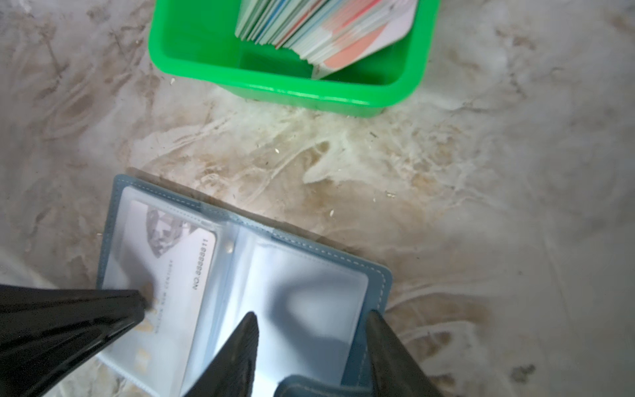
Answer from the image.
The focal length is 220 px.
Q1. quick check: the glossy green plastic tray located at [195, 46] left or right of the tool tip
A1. left

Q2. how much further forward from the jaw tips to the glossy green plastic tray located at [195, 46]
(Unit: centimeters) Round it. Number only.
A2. 5

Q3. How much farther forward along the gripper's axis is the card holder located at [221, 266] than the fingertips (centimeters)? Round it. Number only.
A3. 3

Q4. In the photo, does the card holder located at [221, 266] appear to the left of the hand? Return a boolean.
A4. true

